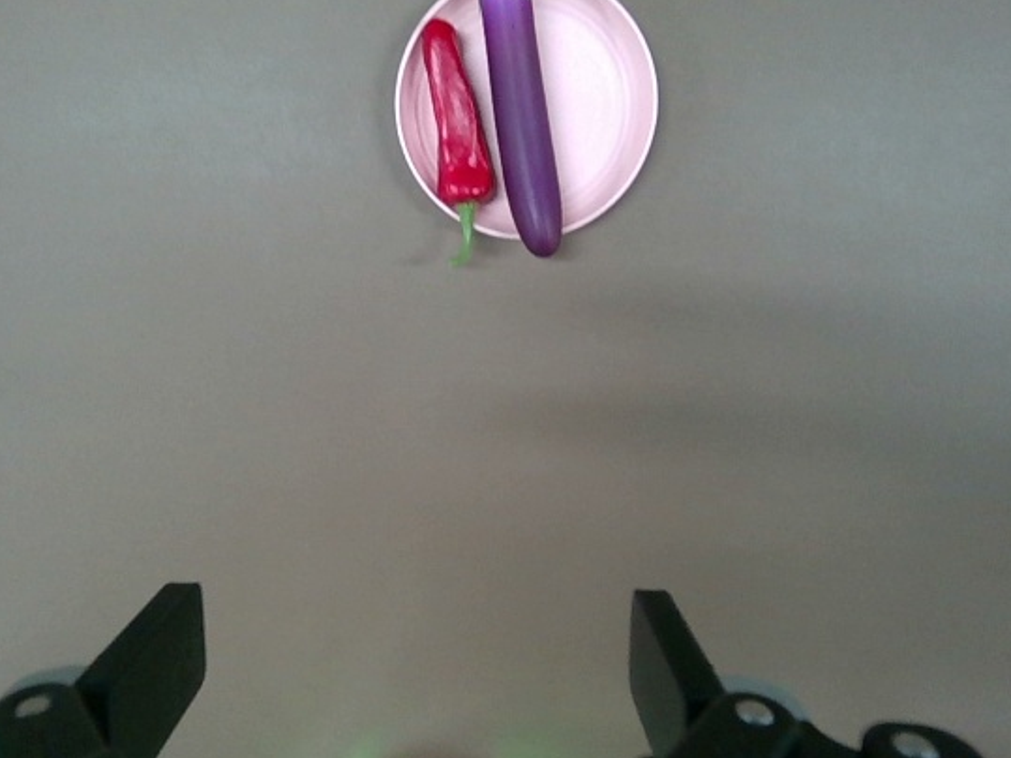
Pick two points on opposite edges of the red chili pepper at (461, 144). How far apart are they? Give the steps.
Physical size ≈ 16.4 cm
Endpoints: (449, 23), (472, 247)
Apparent size = √((472 - 449)² + (247 - 23)²) = 225 px
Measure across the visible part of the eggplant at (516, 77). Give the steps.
Physical size ≈ 3.5 cm
Endpoints: (490, 82), (540, 74)
Apparent size = √((540 - 490)² + (82 - 74)²) = 51 px
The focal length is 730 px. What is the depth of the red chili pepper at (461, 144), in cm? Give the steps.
Distance = focal length × physical size / apparent size = 730 × 16.4 / 225 = 53.2 cm
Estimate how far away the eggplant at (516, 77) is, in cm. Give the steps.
Distance = focal length × physical size / apparent size = 730 × 3.5 / 51 = 50.1 cm
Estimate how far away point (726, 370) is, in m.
0.617
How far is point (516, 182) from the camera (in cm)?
52.3
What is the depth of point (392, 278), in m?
0.604
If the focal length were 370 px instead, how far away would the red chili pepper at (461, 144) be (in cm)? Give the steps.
Distance = focal length × physical size / apparent size = 370 × 16.4 / 225 = 27.0 cm
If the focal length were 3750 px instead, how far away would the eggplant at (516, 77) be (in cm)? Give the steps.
Distance = focal length × physical size / apparent size = 3750 × 3.5 / 51 = 257.4 cm
